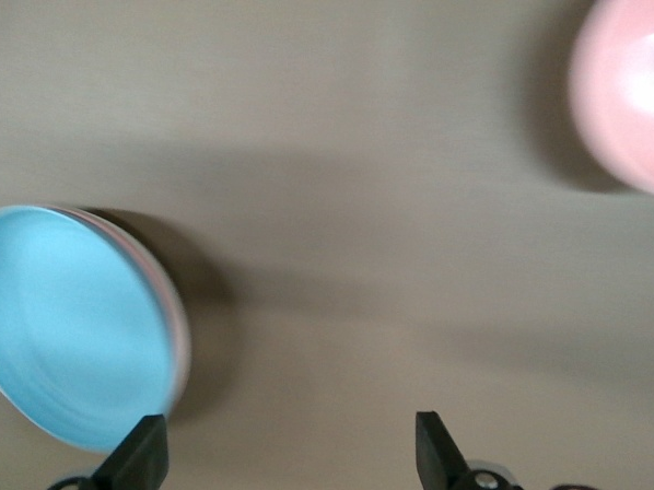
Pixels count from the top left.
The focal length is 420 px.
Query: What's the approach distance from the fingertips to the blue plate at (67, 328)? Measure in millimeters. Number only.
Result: 203
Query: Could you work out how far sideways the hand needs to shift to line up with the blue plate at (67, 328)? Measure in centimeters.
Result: left 20.8
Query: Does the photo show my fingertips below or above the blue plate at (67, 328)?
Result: below
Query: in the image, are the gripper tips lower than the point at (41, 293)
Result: yes
